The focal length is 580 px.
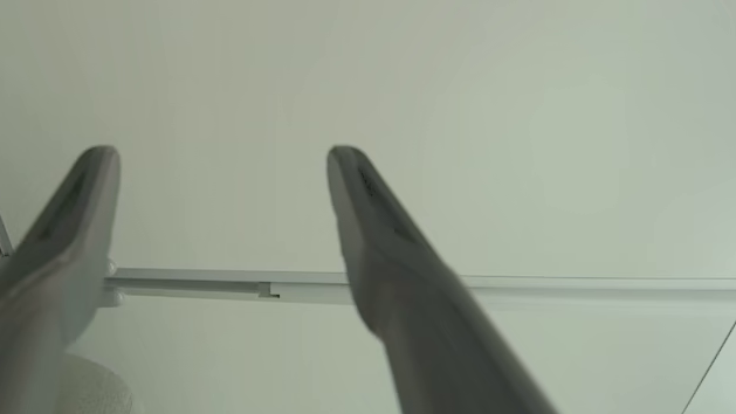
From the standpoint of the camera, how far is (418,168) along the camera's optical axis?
80.7 centimetres

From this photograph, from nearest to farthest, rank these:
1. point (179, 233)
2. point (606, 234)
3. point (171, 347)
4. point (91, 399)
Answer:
point (91, 399)
point (179, 233)
point (606, 234)
point (171, 347)

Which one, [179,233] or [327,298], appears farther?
[327,298]

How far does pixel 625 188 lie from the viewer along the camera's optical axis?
0.867 metres

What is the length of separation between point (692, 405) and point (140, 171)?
1076mm

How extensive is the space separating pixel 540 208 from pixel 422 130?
0.224 metres

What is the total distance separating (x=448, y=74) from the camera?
712mm

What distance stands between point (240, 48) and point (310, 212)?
28.0 centimetres

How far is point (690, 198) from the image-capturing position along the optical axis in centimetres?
89.0

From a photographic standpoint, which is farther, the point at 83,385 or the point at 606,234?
the point at 606,234

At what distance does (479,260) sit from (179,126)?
0.495 meters

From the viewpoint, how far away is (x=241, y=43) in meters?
0.647

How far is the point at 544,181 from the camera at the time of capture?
0.843 metres

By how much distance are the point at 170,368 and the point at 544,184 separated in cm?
73.2

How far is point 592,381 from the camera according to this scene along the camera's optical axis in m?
1.150

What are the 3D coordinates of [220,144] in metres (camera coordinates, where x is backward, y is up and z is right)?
(-0.743, 0.082, -0.195)

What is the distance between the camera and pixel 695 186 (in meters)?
0.876

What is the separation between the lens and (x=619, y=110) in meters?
0.777

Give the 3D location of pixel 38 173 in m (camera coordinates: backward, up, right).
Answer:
(-0.742, 0.041, -0.465)

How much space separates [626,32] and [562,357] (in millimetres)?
598

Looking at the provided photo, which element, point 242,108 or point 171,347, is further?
point 171,347

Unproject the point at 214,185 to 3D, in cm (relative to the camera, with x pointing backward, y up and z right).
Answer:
(-78.9, 2.8, -21.4)

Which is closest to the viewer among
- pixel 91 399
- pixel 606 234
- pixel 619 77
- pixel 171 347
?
pixel 91 399
